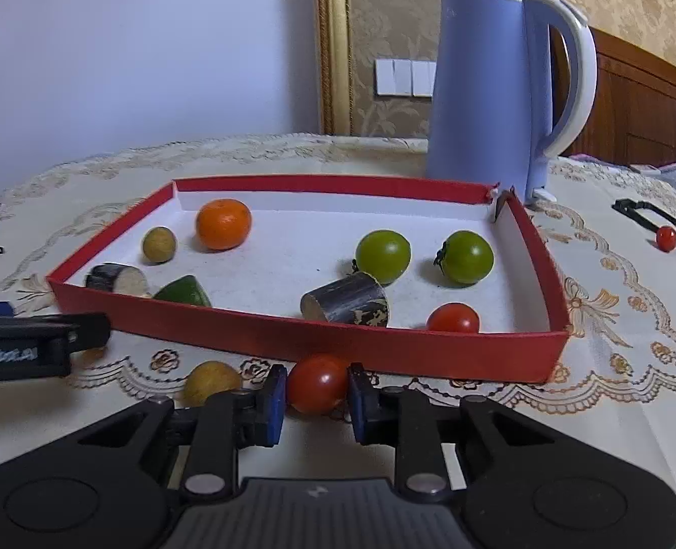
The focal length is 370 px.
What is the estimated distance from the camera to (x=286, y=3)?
2.446ft

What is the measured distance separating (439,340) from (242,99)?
900 millimetres

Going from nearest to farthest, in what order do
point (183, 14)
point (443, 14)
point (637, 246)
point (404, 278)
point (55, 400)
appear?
point (55, 400) → point (404, 278) → point (637, 246) → point (443, 14) → point (183, 14)

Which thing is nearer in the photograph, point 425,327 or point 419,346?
point 419,346

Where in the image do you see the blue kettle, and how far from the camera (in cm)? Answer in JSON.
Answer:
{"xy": [487, 94], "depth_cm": 31.4}

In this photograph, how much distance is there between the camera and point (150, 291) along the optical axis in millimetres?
236

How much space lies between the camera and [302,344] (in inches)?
6.75

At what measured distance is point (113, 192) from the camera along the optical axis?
433 mm

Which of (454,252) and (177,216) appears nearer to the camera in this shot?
(454,252)

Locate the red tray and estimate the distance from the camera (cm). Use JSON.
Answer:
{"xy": [447, 361], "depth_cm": 16.3}

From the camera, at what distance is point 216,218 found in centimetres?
26.4

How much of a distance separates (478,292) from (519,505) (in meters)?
0.194

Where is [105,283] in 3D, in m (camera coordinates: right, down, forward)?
(-0.136, 0.005, 0.191)

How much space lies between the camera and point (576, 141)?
2.609ft

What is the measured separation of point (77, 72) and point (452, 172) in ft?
3.369

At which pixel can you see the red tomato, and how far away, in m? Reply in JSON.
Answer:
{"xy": [318, 384], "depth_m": 0.151}

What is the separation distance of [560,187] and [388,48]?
1.818ft

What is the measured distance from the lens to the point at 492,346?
154 mm

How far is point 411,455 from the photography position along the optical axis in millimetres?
65

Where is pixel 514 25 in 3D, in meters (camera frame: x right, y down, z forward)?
(0.172, -0.237, 0.273)
